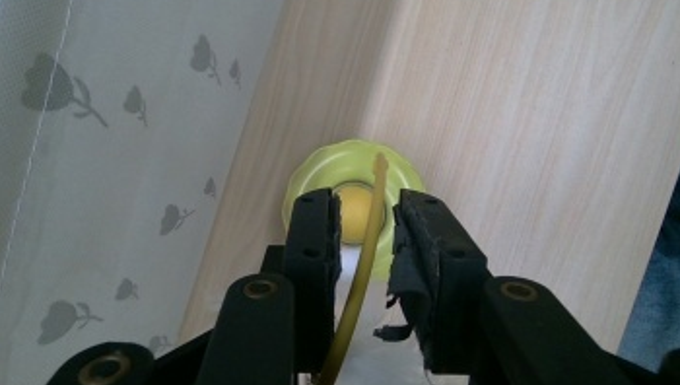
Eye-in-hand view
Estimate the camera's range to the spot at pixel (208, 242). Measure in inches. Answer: about 12.0 inches
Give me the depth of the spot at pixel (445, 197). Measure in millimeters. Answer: about 292 millimeters
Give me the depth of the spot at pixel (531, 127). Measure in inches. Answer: about 11.2 inches
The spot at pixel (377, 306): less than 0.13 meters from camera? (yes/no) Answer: no
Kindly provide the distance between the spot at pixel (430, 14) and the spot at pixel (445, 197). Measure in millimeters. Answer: about 127 millimeters
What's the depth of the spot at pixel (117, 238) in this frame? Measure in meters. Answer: about 0.195 meters
